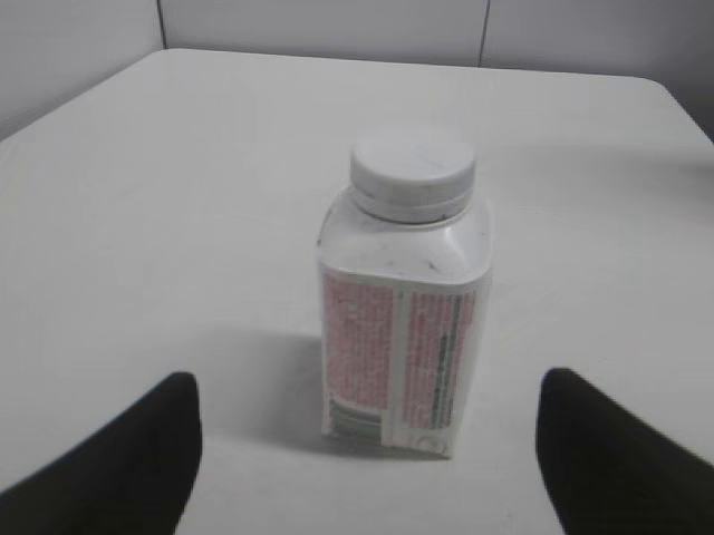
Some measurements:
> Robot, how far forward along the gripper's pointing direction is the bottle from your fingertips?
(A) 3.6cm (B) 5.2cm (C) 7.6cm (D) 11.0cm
B
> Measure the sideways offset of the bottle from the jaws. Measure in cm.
1.2cm right
